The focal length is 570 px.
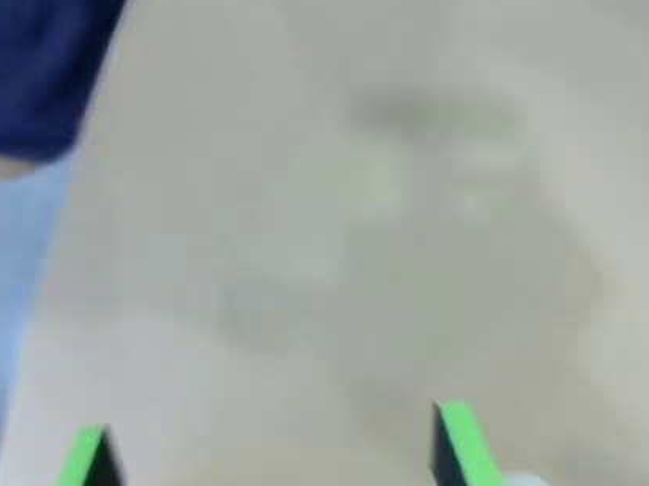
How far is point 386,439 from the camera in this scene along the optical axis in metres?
0.30

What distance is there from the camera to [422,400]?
0.950ft

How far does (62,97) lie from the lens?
0.40 meters

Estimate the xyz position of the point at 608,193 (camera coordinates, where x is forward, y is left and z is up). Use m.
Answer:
(0.256, -0.138, 0.025)

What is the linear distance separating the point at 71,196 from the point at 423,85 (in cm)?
22.3

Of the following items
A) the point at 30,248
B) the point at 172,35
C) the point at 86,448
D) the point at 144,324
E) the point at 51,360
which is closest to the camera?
the point at 86,448

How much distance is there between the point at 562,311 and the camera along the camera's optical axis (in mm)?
267

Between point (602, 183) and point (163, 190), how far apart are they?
0.23m

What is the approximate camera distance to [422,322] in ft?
0.94

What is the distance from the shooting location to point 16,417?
373 millimetres

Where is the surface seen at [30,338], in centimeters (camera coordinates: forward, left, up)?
(35.9, 20.3, -6.6)

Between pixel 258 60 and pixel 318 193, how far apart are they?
0.08 metres

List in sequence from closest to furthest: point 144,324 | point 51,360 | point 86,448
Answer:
point 86,448, point 144,324, point 51,360

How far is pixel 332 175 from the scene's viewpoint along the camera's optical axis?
29.1 cm

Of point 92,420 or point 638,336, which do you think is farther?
point 92,420

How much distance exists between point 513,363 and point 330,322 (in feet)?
0.32

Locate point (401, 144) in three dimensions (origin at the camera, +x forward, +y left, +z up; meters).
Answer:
(0.280, -0.039, 0.049)

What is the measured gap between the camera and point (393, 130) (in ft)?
0.92

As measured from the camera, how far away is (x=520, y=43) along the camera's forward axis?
260 mm

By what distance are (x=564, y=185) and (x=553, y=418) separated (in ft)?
0.39

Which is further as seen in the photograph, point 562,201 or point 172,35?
point 172,35

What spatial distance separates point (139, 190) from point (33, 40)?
148mm

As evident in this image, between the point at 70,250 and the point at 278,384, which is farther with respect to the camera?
the point at 70,250
